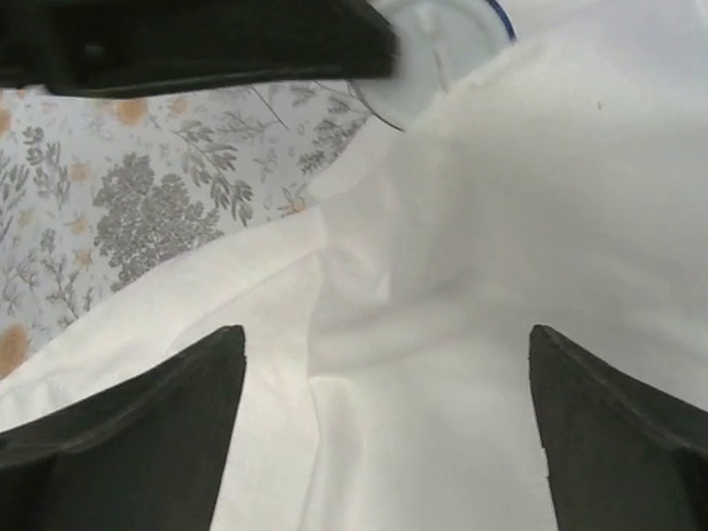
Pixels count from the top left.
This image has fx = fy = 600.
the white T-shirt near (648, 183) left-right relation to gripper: Right.
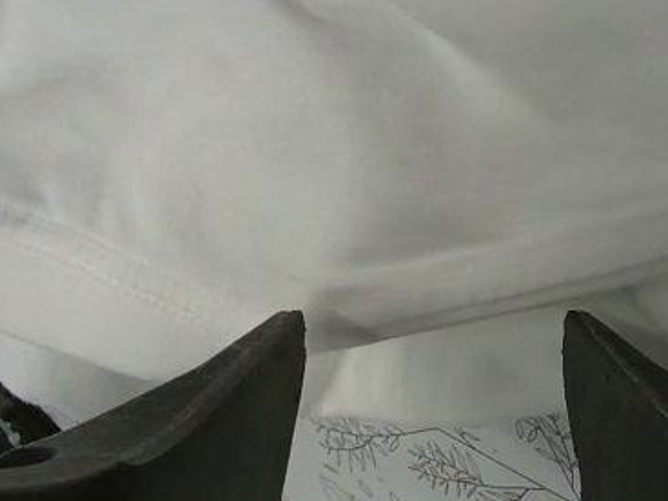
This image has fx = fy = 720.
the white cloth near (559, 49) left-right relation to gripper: Right.
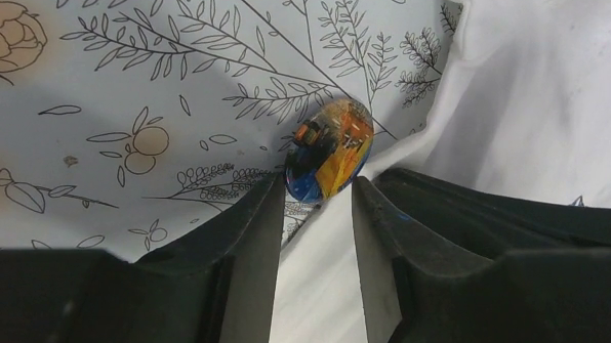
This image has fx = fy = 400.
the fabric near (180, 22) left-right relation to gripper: Left.
